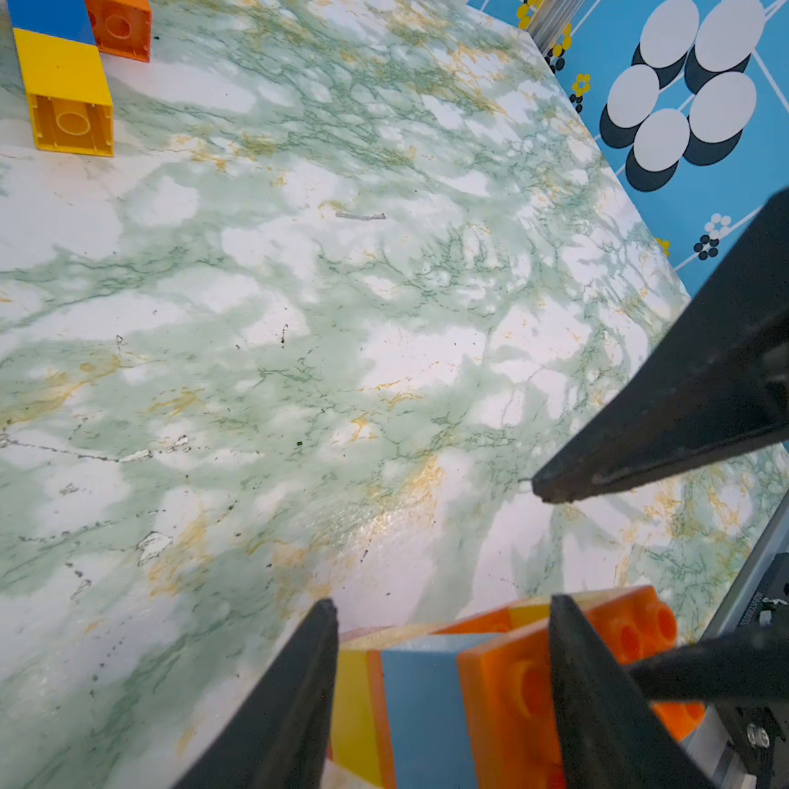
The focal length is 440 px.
Question: What distance is the yellow lego brick seen at (64, 77) from the robot's fingertips (centimetres)? Return JSON.
Answer: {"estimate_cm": 27.5}

